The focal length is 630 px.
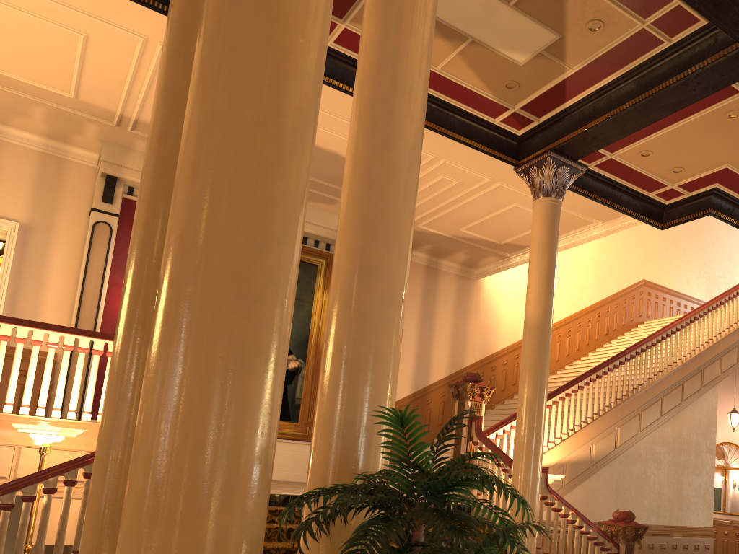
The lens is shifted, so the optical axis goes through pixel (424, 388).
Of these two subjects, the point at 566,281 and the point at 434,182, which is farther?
the point at 566,281

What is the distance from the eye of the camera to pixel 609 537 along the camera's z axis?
8186 mm

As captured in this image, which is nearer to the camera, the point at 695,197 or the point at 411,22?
the point at 411,22

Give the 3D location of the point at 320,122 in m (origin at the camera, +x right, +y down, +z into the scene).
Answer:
(-1.34, -3.50, 8.25)

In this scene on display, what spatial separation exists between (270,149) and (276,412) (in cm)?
67

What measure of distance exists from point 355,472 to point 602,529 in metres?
6.60

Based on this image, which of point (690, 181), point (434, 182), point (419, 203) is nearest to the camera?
point (690, 181)

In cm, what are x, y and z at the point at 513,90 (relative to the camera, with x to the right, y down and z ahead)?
(101, -334, 702)

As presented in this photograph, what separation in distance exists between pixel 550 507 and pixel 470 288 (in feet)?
22.9

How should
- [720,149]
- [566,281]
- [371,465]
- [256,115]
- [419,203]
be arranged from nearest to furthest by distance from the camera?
1. [256,115]
2. [371,465]
3. [720,149]
4. [419,203]
5. [566,281]

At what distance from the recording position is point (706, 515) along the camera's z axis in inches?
450

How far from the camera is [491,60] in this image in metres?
6.56

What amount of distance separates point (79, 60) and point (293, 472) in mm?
6655

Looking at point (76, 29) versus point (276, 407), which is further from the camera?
point (76, 29)

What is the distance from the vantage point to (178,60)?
2.35m

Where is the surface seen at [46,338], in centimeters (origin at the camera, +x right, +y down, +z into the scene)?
(-550, -74, 925)

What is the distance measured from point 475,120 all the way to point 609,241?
31.1 feet

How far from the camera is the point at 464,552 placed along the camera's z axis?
170 cm

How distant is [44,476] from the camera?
4810mm

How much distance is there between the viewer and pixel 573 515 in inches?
308

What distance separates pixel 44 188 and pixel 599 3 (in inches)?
319

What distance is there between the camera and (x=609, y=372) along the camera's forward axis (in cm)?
1018

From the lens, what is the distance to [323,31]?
69.2 inches
